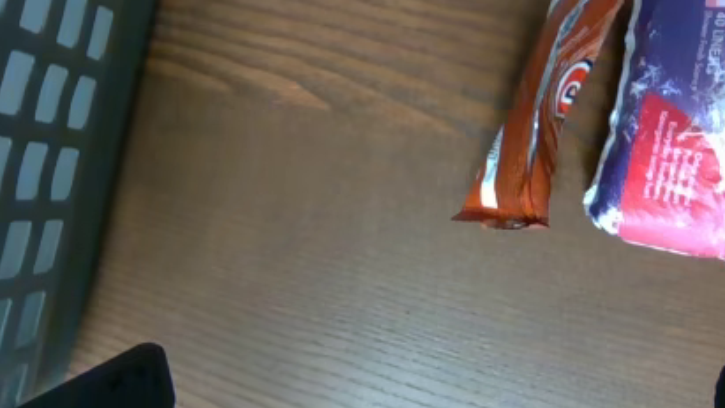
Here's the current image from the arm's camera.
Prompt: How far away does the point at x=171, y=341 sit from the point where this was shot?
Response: ~35.1 cm

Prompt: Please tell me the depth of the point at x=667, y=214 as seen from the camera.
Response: ~23.3 cm

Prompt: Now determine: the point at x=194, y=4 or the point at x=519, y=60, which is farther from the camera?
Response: The point at x=194, y=4

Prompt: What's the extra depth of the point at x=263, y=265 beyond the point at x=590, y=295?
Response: ~4.7 cm

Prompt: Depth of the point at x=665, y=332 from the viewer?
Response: ~28.0 cm

